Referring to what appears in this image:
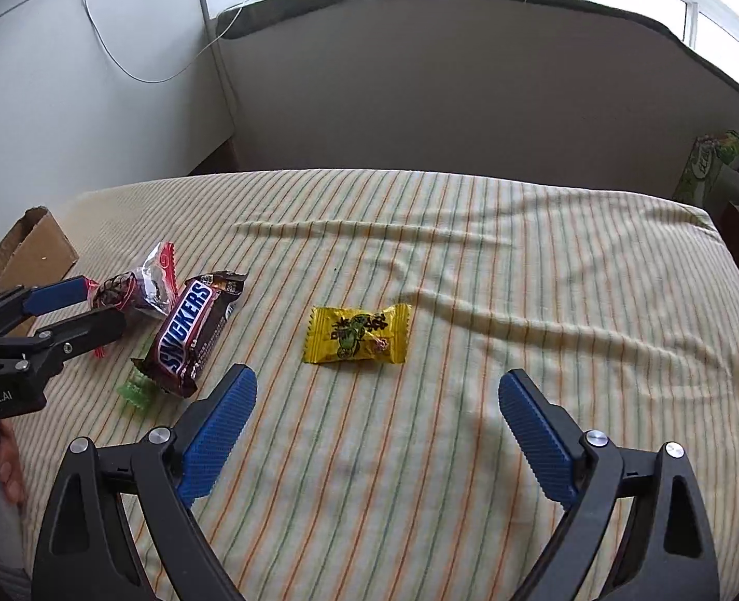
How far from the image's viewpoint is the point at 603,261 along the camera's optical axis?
0.157 meters

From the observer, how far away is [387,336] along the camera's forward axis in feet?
0.451

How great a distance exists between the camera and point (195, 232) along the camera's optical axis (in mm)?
213

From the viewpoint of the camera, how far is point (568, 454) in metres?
0.064

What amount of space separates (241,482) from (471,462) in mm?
93

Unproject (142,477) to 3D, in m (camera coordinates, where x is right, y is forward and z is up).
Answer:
(-0.052, 0.052, -0.042)

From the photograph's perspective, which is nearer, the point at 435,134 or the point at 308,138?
the point at 435,134

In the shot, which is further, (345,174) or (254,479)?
(345,174)

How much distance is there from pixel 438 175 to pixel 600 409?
0.625 feet

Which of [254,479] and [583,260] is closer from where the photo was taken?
[254,479]

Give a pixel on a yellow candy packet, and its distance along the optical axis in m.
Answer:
(358, 335), 0.139 m

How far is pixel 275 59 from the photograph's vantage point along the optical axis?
50.0cm

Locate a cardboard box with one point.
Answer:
(26, 260)

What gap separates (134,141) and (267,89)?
1.021ft

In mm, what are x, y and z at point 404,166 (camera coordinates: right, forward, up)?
(74, 643, 287)

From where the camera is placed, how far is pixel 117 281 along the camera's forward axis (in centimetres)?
14.4

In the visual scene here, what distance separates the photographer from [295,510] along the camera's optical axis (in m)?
0.103

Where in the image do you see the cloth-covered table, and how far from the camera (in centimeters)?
(528,290), 15.3 centimeters

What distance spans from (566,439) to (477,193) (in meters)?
0.179

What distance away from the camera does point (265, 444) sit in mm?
121

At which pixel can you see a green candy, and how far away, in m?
(138, 392), 0.134 m

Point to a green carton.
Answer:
(711, 167)
